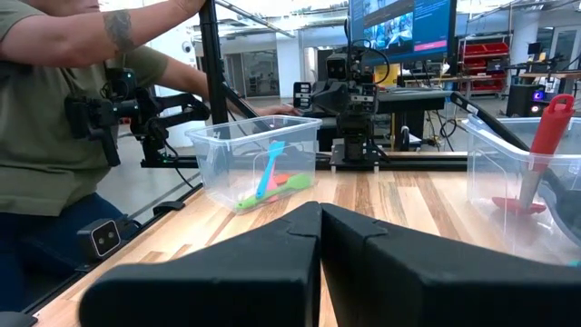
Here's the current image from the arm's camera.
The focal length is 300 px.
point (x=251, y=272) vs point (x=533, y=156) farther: point (x=533, y=156)
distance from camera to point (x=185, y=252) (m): 0.454
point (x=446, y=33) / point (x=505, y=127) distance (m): 0.532
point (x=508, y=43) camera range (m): 4.605
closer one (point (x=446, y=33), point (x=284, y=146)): point (x=284, y=146)
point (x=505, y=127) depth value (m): 0.495
